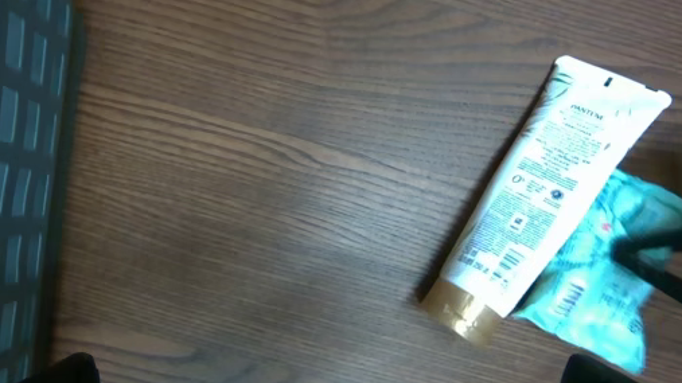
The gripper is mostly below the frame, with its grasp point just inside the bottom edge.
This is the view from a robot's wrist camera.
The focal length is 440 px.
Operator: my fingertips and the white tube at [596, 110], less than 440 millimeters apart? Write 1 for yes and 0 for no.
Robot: 1
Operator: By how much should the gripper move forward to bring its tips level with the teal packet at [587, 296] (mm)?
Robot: 167
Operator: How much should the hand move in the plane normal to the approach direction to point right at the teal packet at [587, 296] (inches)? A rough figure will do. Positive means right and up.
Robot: [+7, -4]
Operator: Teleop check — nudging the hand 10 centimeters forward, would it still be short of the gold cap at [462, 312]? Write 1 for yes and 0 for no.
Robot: 1
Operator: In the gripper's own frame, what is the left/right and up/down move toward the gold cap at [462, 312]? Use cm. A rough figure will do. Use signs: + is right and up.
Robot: [+9, -10]
